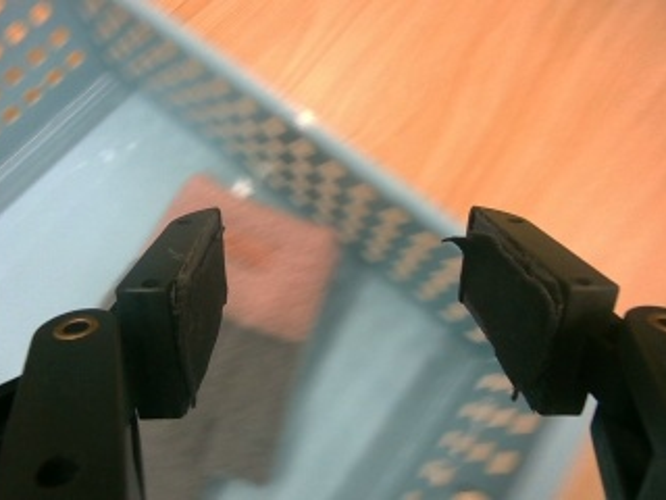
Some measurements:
### How far is the grey block located at (x=232, y=415) from me, looking through this camera?
Options: 0.21 meters | 0.31 meters
0.21 meters

### Compared with the pink block located at (x=294, y=273), is the basket wall located at (x=363, y=209) closer to the camera?
Options: No | Yes
Yes

### Quick one: depth of the surface at (x=623, y=451)?
Options: 0.27 meters | 0.03 meters | 0.07 meters | 0.13 meters
0.07 meters

### At what distance from the camera does the surface at (x=567, y=203) appear?
Options: 0.25 meters | 0.13 meters
0.25 meters

### what depth is the surface at (x=213, y=157) at
Options: 0.50 meters | 0.35 meters | 0.25 meters
0.25 meters

